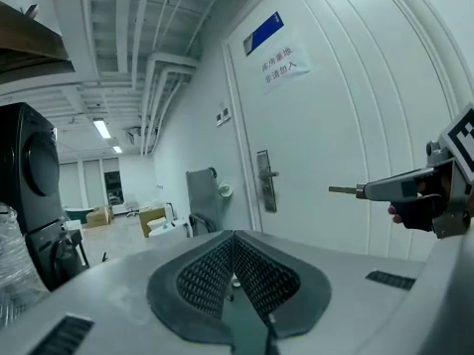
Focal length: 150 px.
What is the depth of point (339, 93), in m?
0.44
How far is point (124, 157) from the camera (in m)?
3.80
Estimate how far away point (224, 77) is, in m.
1.05
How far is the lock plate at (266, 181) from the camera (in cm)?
79.5
